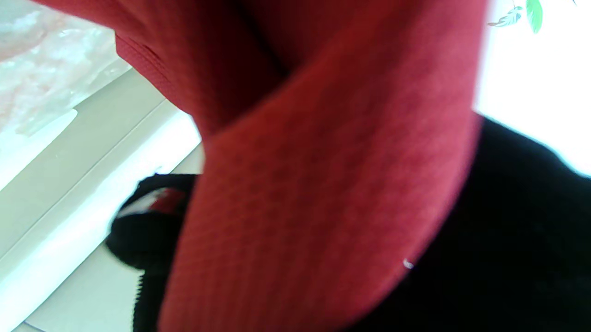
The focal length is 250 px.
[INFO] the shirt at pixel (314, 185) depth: 5.0 centimeters
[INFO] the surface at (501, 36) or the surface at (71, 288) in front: the surface at (71, 288)
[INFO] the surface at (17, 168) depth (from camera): 32.9 centimeters
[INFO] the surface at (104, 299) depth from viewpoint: 33.8 centimeters
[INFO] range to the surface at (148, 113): 37.1 centimeters
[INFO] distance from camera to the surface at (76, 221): 34.2 centimeters
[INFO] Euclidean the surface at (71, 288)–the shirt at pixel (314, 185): 44.7 centimeters
